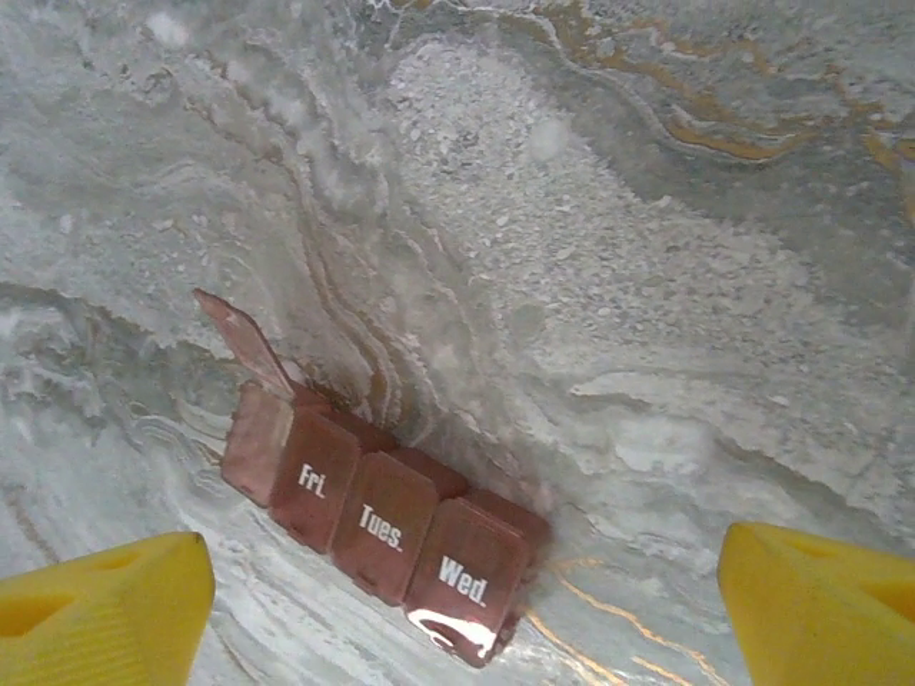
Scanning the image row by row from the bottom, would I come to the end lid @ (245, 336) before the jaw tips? no
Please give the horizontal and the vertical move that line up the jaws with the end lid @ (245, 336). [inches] 2.5 inches to the left / 0.2 inches up
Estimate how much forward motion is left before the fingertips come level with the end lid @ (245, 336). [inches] 3.1 inches
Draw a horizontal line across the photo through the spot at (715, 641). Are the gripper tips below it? no
